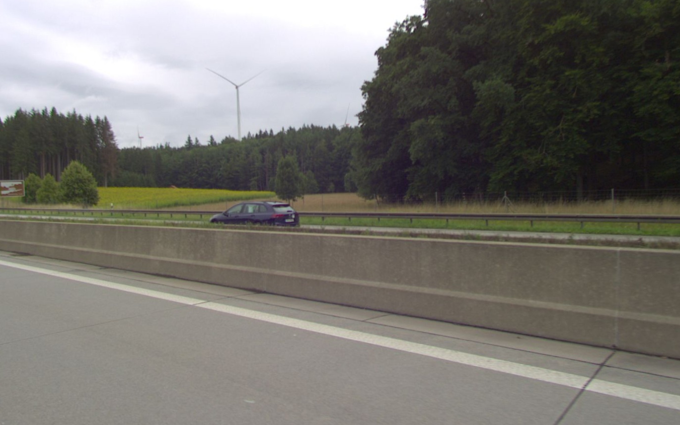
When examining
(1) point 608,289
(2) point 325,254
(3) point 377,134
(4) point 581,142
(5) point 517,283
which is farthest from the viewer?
(3) point 377,134

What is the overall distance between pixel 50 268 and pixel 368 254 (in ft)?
27.4

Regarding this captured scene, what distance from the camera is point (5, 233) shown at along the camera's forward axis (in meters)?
15.5

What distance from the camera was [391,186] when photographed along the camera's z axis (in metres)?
72.5

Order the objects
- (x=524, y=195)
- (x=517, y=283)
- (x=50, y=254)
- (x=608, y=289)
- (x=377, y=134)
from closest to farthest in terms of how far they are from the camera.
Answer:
(x=608, y=289) < (x=517, y=283) < (x=50, y=254) < (x=524, y=195) < (x=377, y=134)

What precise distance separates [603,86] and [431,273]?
127 feet

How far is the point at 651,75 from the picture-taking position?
36717 millimetres

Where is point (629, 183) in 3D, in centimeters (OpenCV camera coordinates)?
(2952, -294, 5389)

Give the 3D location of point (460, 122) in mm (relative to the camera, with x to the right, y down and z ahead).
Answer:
(11640, -8501, 49341)

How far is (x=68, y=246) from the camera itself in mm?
12684

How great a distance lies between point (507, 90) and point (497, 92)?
2.73 ft

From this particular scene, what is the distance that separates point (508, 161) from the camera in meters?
46.7

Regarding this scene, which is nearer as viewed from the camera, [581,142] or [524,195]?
[581,142]

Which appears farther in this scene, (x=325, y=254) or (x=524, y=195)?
(x=524, y=195)

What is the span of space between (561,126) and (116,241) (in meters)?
40.1

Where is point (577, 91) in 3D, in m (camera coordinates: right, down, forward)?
(19.00, -9.53, 41.69)

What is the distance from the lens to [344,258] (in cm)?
725

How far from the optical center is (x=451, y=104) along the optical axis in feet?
152

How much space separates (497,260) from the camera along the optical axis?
6000mm

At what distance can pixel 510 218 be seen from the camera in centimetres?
2355

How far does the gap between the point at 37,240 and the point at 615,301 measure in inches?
571

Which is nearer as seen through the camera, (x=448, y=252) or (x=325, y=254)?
(x=448, y=252)

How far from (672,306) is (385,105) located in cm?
5663
